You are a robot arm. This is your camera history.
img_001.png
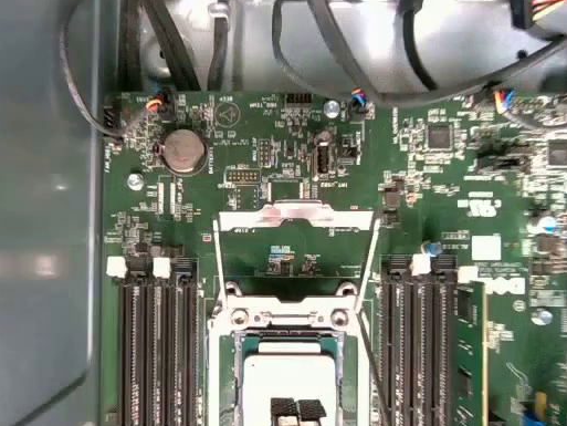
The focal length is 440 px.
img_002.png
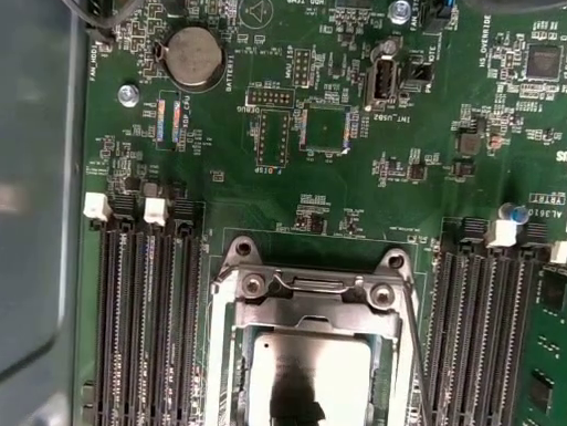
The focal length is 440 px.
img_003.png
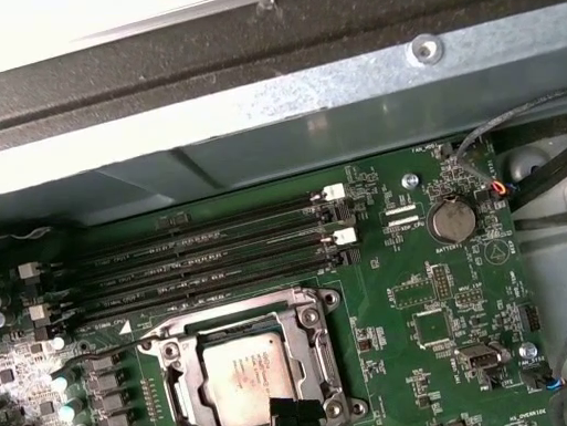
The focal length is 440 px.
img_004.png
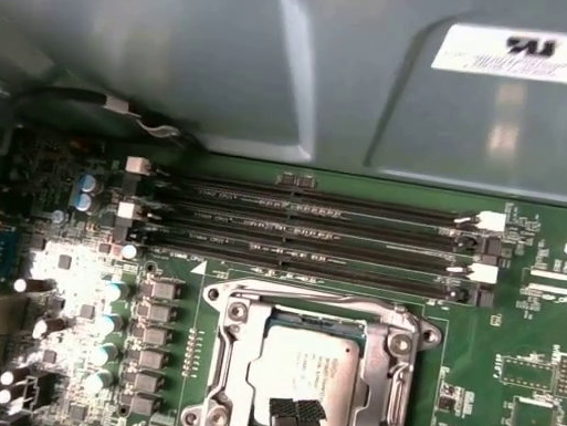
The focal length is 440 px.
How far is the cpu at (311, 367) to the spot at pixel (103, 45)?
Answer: around 5.5 in
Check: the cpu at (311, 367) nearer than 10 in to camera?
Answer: yes
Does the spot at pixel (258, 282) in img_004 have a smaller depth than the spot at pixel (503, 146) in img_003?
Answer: yes
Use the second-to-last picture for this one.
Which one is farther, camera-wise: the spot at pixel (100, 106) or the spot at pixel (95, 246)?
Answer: the spot at pixel (95, 246)
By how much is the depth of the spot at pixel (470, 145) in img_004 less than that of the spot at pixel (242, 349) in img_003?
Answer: 2.5 in
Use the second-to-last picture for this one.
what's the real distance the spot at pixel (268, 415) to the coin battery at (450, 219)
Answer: around 5.0 in
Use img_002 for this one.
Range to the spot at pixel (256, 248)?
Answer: around 6.3 in
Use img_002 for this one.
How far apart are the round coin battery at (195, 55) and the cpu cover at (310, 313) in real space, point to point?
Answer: around 3.9 in
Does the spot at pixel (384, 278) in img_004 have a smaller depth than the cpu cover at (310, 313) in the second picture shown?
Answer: no
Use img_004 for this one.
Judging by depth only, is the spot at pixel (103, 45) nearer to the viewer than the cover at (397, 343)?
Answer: yes
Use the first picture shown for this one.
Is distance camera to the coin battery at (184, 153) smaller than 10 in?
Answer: yes
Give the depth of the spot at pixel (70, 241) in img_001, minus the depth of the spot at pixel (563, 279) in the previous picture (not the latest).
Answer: -2.0 in
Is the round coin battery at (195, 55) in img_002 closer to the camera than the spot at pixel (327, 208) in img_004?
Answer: yes
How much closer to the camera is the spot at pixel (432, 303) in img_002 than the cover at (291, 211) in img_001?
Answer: 1.6 in
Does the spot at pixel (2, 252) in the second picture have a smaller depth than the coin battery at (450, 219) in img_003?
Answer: yes
